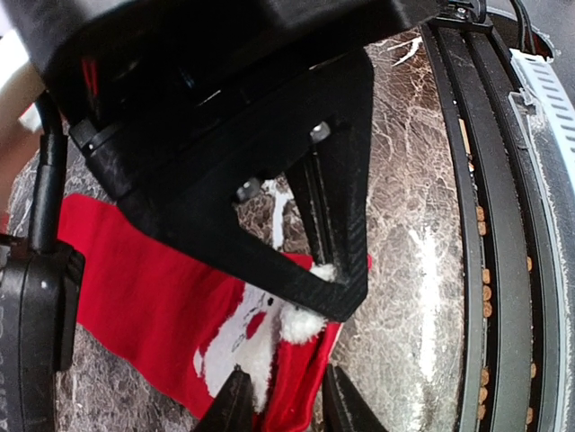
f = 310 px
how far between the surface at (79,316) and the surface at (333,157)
176 mm
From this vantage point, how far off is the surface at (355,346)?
Around 129 mm.
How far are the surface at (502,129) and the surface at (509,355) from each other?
It comes to 148 mm.
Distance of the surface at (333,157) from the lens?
The surface at (333,157) sits about 77 mm away.
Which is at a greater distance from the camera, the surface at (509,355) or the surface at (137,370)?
The more distant is the surface at (137,370).
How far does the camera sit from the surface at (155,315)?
Around 142 mm.
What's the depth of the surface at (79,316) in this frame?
About 156 mm from the camera.
